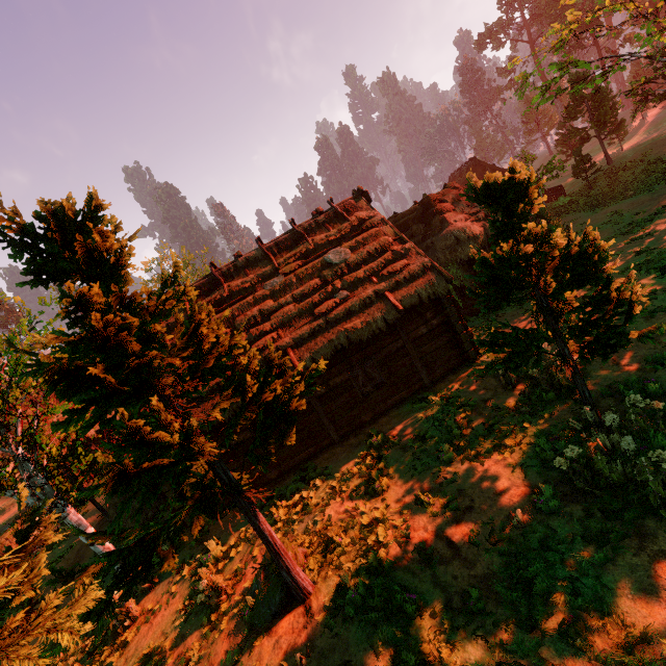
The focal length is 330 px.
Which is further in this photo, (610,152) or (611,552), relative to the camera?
(610,152)

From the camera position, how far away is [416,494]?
839 centimetres

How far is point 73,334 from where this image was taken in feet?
16.3

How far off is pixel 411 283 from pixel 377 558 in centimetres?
843

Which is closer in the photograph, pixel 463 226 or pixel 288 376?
pixel 288 376

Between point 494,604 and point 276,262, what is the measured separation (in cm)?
1225

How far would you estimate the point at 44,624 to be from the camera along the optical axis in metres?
3.05

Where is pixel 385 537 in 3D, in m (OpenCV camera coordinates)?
(1.17, 4.54, 7.39)

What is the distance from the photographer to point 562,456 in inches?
287

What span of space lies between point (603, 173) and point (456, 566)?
3674 cm

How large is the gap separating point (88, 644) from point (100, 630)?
7.41 m

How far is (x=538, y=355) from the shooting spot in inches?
301

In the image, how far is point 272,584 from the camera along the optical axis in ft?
23.1

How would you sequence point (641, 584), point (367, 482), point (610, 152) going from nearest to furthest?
point (641, 584), point (367, 482), point (610, 152)

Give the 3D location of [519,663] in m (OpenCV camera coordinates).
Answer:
(2.57, 4.55, 4.59)

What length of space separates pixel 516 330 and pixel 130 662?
468 inches

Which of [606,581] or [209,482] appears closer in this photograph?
[606,581]

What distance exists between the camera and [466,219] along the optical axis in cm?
1662

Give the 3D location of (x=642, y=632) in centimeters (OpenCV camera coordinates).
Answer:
(397, 384, 427)

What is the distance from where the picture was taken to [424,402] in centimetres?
1162

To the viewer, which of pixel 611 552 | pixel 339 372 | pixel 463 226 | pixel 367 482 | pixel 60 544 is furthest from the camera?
pixel 60 544

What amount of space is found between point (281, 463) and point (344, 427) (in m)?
2.64

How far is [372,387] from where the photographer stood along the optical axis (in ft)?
40.1
